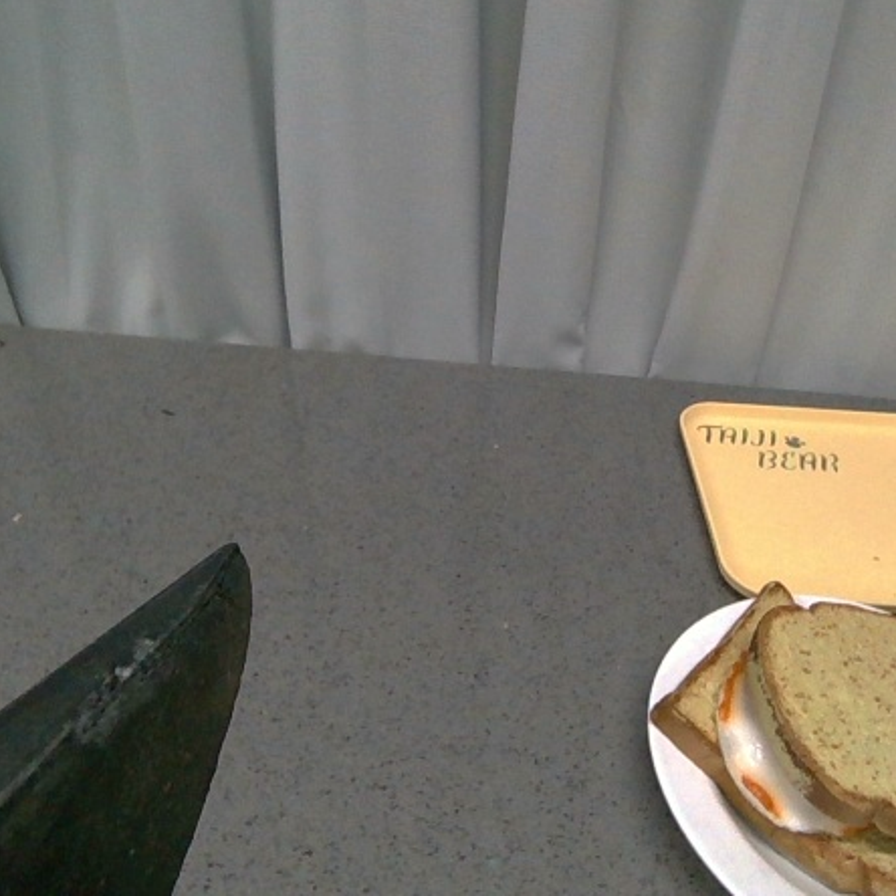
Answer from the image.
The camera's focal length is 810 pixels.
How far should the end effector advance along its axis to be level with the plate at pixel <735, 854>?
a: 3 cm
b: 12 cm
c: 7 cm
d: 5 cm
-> b: 12 cm
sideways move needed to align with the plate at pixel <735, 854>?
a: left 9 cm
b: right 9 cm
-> b: right 9 cm
